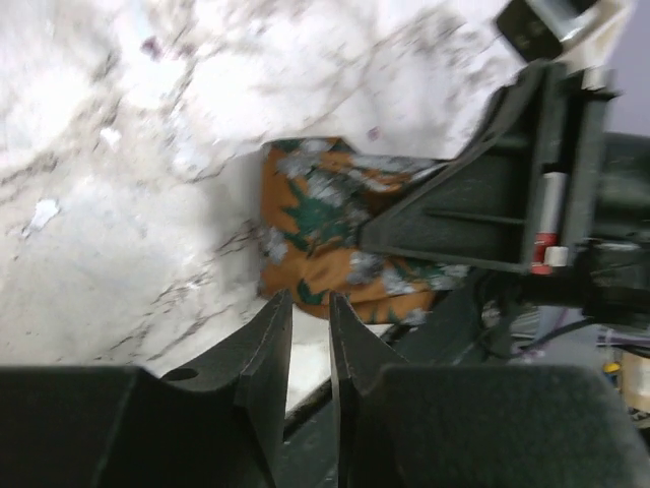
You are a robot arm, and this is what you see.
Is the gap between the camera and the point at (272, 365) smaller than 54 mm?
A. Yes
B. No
B. No
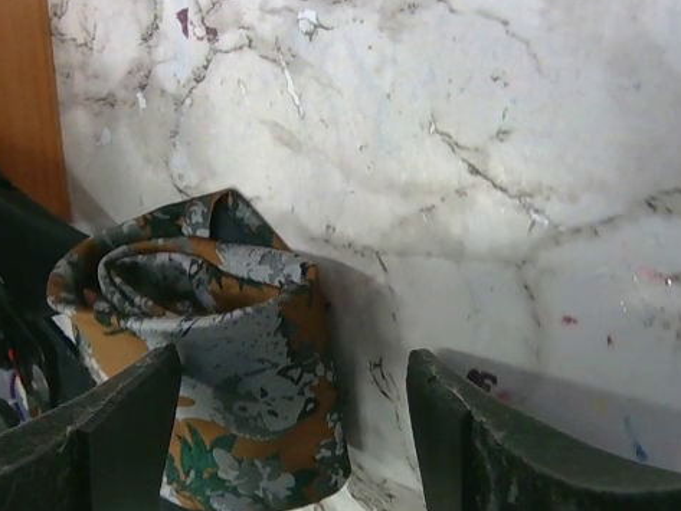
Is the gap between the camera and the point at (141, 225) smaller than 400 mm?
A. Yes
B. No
A. Yes
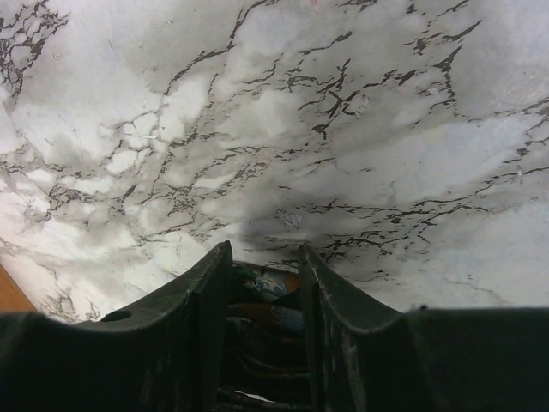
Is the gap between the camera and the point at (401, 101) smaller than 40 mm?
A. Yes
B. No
B. No
